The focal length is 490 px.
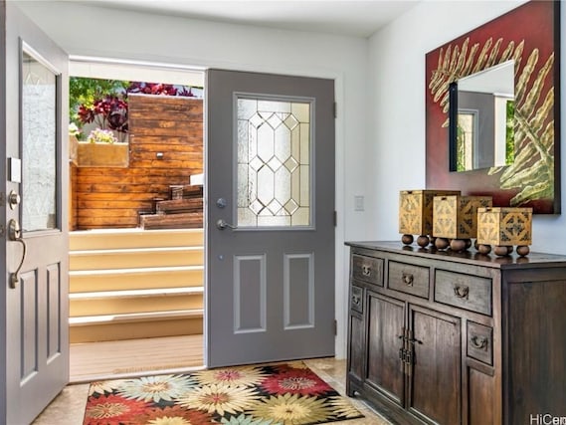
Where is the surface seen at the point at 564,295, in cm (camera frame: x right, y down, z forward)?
(106, 31, 181)

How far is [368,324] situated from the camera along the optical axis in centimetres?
267

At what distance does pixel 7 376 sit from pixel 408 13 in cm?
304

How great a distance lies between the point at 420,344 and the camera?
7.28 feet

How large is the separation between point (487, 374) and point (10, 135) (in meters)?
2.24

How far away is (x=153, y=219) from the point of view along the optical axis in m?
5.24

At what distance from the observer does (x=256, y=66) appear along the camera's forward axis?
11.2 feet

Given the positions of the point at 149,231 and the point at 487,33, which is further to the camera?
the point at 149,231

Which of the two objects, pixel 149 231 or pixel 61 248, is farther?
pixel 149 231

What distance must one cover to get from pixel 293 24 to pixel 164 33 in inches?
34.6

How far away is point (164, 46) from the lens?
323 centimetres

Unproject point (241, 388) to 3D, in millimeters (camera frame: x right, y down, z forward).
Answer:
(-254, 1072, 2965)

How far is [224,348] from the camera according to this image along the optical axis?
3.36 m

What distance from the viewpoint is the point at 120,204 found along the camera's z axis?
6013 mm

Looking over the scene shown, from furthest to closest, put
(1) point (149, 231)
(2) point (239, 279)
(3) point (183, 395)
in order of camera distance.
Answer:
1. (1) point (149, 231)
2. (2) point (239, 279)
3. (3) point (183, 395)

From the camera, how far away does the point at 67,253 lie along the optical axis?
3041 millimetres

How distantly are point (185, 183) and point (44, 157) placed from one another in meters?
3.55

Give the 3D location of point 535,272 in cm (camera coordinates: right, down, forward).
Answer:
(93, 22, 177)

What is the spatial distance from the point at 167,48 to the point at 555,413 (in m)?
2.94

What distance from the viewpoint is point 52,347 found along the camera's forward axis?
281 centimetres

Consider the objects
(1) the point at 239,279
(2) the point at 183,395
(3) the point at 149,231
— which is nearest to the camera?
(2) the point at 183,395

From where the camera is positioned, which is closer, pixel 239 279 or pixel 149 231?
pixel 239 279

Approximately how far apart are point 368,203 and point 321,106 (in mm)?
798
